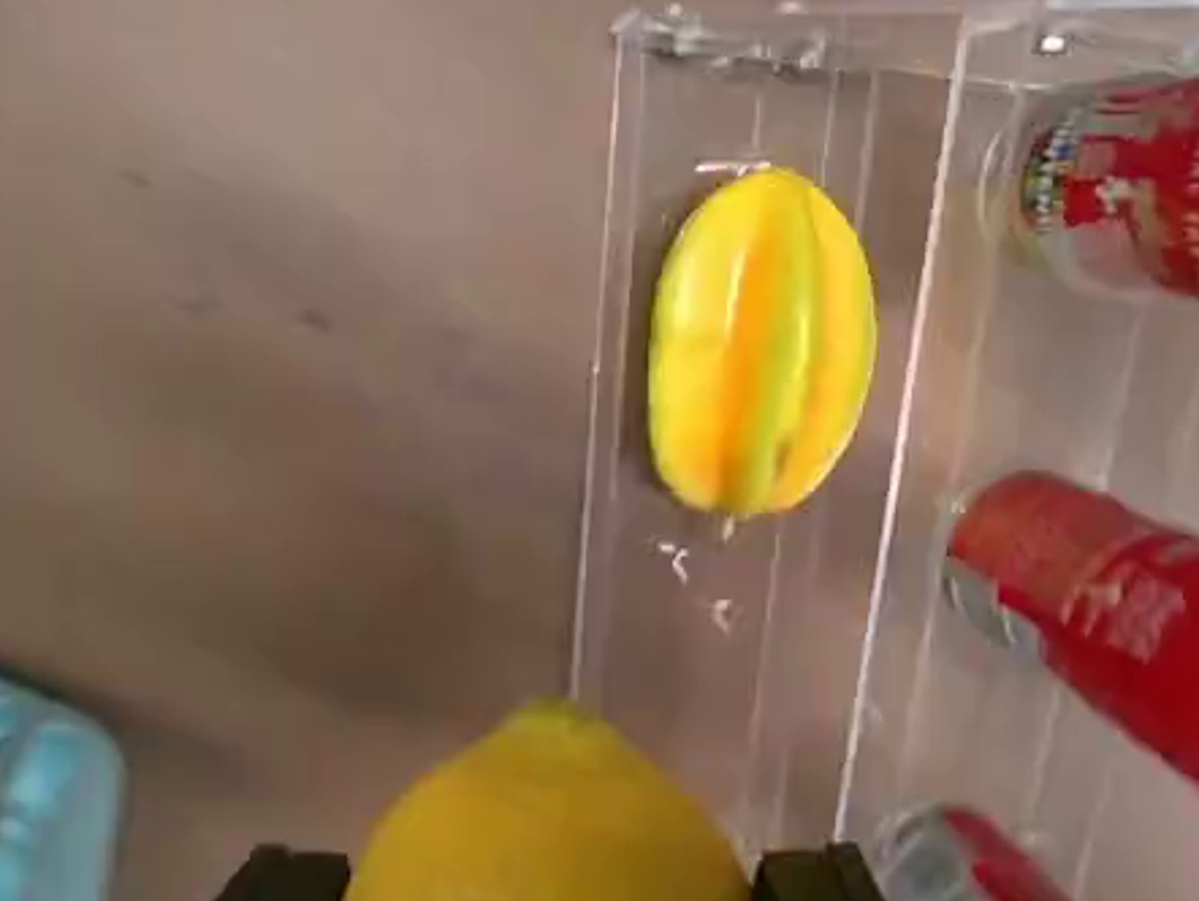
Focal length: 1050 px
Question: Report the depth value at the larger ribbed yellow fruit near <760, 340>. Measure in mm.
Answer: It's 299 millimetres away.

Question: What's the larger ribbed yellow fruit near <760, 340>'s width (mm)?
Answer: My estimate is 69 millimetres.

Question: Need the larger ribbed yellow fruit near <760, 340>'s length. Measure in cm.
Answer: It measures roughly 10.2 centimetres.

